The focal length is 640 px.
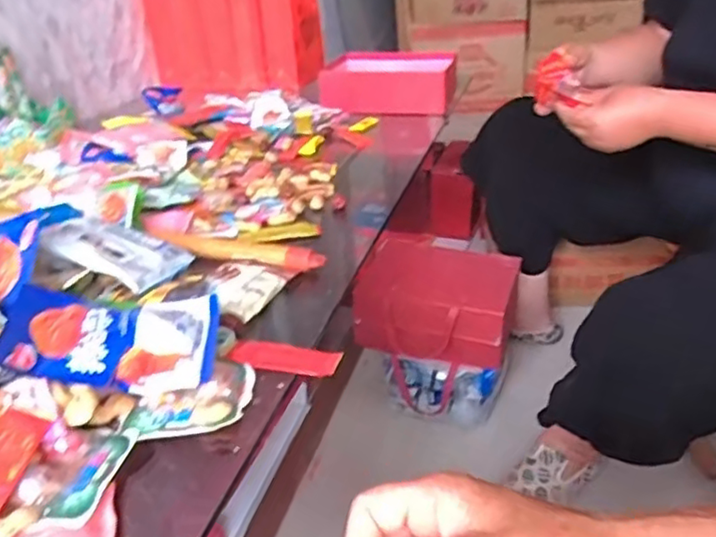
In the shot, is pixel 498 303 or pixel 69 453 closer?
pixel 69 453

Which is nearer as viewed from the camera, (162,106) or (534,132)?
(534,132)

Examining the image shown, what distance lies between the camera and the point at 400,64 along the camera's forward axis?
1.391 meters

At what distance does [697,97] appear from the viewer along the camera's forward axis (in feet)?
2.425

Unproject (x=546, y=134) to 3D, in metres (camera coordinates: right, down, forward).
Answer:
(0.301, -0.214, 1.016)

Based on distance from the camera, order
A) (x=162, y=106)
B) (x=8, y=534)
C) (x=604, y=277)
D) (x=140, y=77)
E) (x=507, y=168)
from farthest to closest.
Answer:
1. (x=140, y=77)
2. (x=604, y=277)
3. (x=162, y=106)
4. (x=507, y=168)
5. (x=8, y=534)

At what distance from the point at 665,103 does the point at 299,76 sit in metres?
0.958

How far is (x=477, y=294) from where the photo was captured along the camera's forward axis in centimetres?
107.8

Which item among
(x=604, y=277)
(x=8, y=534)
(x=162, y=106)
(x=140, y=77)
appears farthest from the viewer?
(x=140, y=77)

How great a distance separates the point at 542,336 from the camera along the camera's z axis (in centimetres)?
136.5

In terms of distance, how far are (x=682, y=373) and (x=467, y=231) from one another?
3.462 ft

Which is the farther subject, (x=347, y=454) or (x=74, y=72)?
(x=74, y=72)

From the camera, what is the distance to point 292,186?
3.167ft

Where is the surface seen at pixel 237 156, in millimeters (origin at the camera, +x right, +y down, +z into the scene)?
(-209, -195, 1117)

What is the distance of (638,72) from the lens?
98.3 centimetres

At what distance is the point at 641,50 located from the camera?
0.977 m

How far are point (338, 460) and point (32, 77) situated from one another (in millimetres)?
948

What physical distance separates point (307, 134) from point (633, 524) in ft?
3.336

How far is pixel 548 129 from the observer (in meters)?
1.004

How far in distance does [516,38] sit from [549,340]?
1618 mm

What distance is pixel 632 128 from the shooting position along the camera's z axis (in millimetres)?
800

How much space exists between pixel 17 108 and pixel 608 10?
1.983m

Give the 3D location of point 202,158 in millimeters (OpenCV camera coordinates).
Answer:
(-269, -191, 1109)
